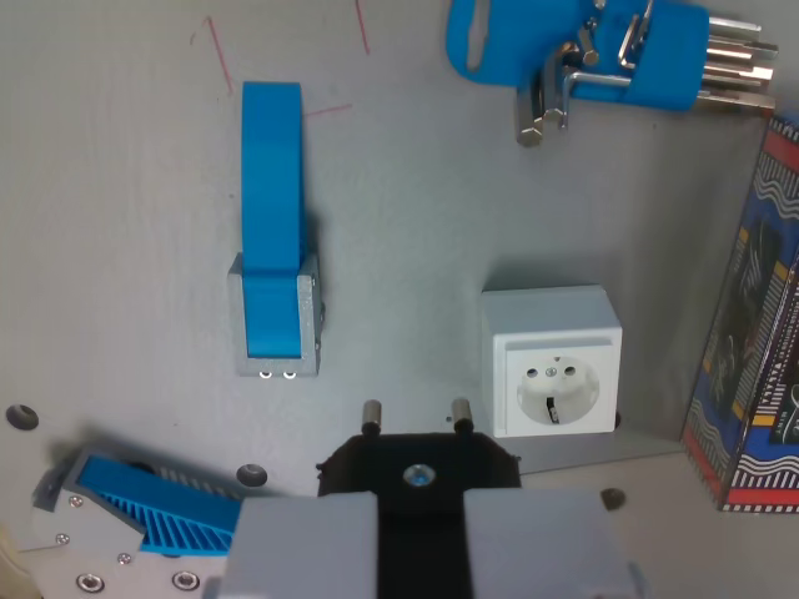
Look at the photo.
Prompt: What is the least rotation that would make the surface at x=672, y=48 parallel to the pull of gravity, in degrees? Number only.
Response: 85

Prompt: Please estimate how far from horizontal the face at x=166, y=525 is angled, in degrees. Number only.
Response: 6

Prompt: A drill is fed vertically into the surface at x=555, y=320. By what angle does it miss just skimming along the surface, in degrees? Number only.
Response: 3

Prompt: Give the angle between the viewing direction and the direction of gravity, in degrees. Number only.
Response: 27

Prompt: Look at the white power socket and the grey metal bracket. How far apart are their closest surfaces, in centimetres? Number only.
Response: 7.9

